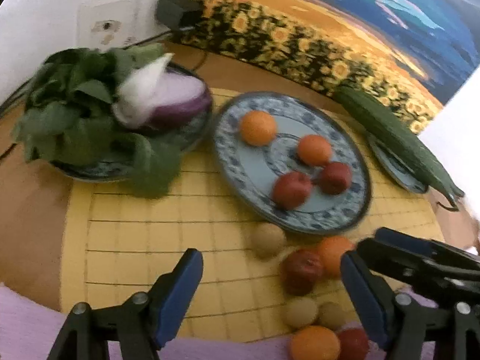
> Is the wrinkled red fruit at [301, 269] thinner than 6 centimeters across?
yes
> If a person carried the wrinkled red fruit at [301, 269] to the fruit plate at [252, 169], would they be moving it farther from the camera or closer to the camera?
farther
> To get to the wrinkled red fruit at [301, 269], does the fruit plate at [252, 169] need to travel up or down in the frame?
down
